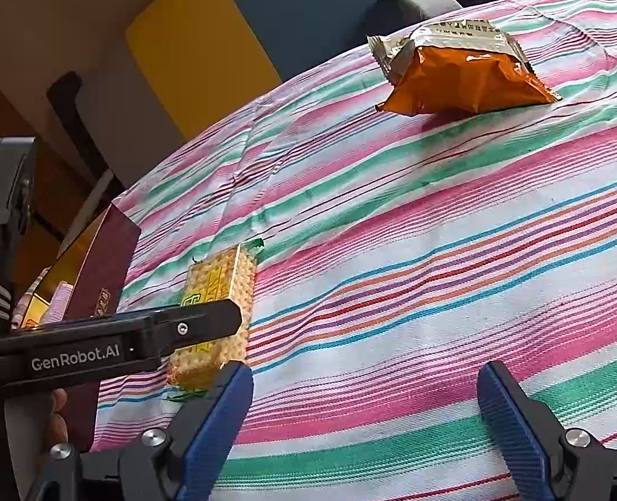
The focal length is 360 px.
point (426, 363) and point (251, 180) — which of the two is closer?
point (426, 363)

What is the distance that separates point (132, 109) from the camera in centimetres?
103.1

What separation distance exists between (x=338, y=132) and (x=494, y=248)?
180mm

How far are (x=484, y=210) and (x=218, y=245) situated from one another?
0.194 meters

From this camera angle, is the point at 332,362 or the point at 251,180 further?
the point at 251,180

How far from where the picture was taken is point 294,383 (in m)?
0.151

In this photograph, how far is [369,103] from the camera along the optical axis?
0.935 feet

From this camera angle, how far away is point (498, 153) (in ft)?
0.555

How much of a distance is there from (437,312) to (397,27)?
2.945ft

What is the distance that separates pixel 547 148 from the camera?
15.1cm

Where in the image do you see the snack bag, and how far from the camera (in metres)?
(462, 78), 0.182 metres

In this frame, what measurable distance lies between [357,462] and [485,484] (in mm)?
48

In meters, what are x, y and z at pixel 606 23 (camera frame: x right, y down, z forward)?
(0.261, -0.222, 0.187)

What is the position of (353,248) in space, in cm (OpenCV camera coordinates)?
(2.4, -0.1, 18.5)

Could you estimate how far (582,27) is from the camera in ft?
0.651

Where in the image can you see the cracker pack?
(218, 291)

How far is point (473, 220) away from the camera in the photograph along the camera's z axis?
0.153m

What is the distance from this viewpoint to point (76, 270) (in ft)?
1.431

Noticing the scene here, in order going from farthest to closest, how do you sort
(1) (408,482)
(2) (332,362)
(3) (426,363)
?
(2) (332,362)
(3) (426,363)
(1) (408,482)
